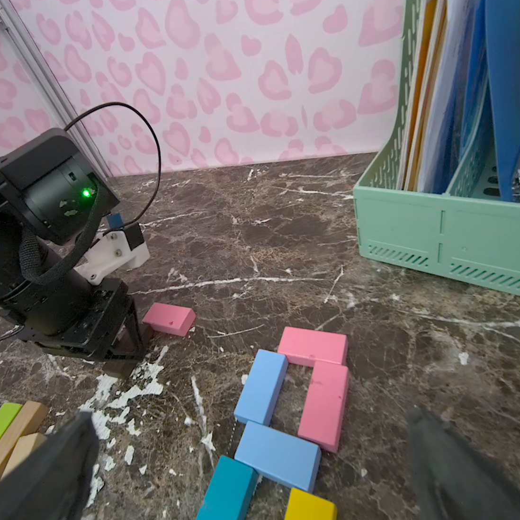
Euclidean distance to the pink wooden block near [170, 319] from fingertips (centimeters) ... 29.8
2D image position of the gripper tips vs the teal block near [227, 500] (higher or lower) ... higher
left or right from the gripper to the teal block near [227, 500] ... left
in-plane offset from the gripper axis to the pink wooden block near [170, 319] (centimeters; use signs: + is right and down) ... -9.7, 15.0
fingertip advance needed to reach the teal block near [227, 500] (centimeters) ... 6.6
